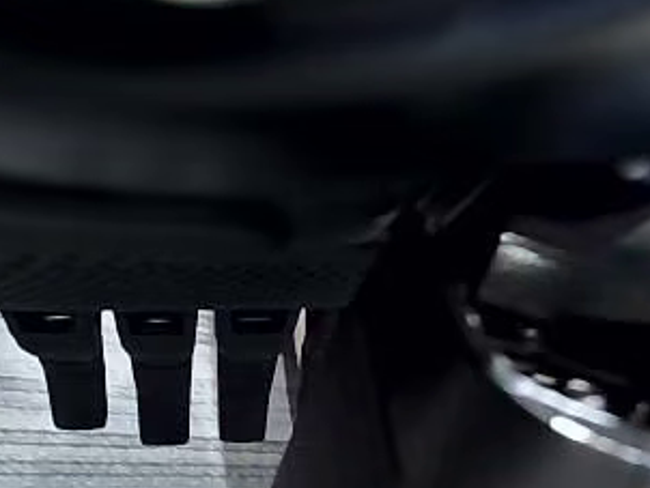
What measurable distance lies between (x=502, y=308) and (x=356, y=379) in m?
0.016

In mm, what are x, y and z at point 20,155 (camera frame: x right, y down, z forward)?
(-26, -8, 56)

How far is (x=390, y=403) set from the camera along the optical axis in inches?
2.44

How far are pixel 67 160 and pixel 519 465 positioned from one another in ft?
0.153

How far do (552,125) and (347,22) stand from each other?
0.066 ft

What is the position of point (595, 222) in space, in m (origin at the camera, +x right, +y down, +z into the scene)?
(0.025, -0.001, 0.067)

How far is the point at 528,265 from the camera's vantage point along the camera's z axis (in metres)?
0.067

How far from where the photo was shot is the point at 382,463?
6.1 centimetres

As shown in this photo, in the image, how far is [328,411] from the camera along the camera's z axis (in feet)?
0.227

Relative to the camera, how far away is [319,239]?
0.075 metres

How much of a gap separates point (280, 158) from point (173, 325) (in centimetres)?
7.5

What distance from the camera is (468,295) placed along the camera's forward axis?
0.065 m

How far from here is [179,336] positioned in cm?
13.2

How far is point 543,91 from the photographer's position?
57 millimetres

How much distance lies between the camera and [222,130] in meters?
0.056

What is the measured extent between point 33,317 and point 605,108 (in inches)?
3.82

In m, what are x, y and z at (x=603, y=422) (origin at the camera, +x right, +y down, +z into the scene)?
(0.022, 0.015, 0.055)

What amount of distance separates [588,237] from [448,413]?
22 mm
